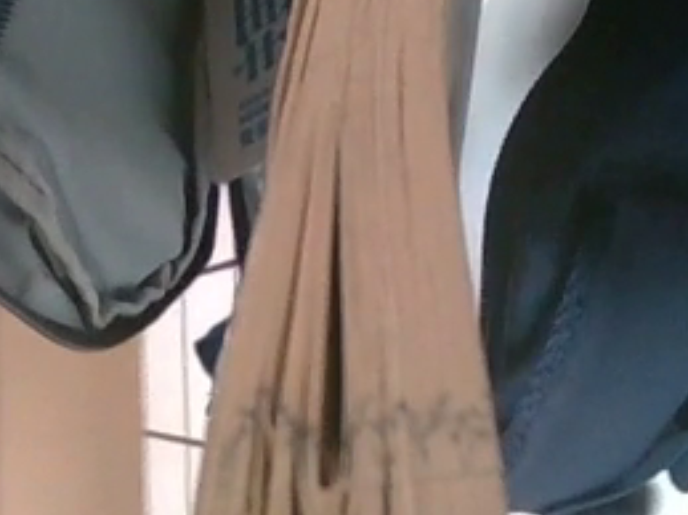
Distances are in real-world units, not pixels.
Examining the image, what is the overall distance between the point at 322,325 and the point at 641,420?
0.189m

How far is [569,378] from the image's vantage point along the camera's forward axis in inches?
9.02

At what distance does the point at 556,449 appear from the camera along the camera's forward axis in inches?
9.54

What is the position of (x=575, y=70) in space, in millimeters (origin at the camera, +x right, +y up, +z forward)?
(49, 40, 225)

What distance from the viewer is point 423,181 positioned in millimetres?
68

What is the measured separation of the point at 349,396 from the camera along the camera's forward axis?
0.064m

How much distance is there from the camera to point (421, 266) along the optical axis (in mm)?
66

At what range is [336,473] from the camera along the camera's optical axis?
6.4 cm

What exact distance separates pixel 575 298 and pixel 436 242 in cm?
16.2

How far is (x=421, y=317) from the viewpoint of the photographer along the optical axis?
0.065 metres

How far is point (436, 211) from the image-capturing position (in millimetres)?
68

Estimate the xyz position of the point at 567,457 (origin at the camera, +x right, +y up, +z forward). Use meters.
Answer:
(0.052, -0.047, 0.245)

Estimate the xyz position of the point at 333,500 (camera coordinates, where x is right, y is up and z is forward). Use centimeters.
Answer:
(-0.1, -1.4, 6.3)

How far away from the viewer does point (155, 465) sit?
27.93 inches
